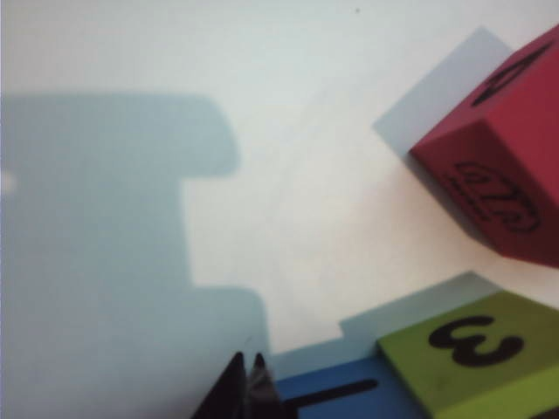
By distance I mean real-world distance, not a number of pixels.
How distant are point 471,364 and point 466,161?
0.171 ft

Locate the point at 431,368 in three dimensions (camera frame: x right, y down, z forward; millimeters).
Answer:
(37, 41, 103)

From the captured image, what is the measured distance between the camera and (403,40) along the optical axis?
0.135 metres

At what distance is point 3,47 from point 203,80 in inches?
2.64

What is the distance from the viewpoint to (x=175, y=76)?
0.436 feet

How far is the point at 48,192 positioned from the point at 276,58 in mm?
88

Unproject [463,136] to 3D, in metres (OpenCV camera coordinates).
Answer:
(0.044, -0.018, 0.099)

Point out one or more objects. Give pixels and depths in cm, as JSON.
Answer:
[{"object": "blue block", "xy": [349, 396], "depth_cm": 11.0}]

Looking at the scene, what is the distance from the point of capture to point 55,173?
0.133 metres

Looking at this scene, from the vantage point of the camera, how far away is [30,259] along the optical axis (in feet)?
0.437

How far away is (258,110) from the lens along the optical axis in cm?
13.4

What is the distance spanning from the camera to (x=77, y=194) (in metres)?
0.133

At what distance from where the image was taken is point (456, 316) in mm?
131

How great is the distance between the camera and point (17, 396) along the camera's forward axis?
0.441ft

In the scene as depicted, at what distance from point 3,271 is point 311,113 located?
0.116 metres
